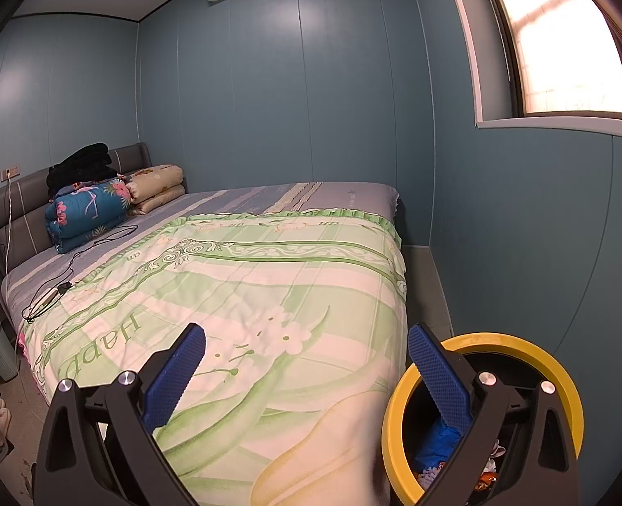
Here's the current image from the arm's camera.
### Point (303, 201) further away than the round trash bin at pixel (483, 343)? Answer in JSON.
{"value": true}

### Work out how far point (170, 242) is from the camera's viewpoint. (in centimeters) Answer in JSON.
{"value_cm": 83.6}

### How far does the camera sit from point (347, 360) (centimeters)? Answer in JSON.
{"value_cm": 31.6}

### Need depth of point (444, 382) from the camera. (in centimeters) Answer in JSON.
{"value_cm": 7.4}

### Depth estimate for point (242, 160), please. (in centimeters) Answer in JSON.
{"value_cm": 185.8}

